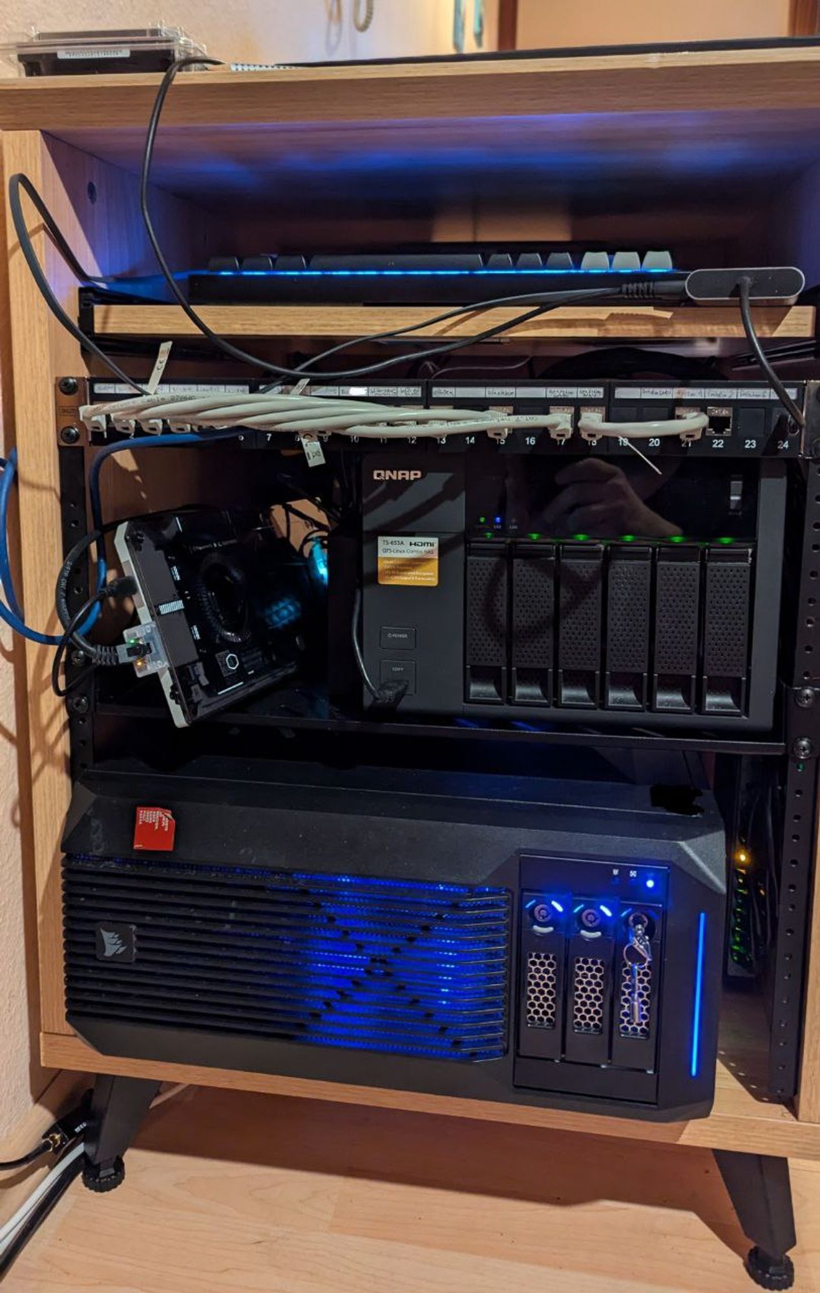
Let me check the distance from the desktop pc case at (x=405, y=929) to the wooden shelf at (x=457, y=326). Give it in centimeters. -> 39.2 cm
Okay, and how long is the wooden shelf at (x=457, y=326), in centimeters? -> 46.2 cm
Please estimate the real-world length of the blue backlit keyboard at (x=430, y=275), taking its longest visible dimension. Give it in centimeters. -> 32.7 cm
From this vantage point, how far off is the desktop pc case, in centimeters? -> 85.6 cm
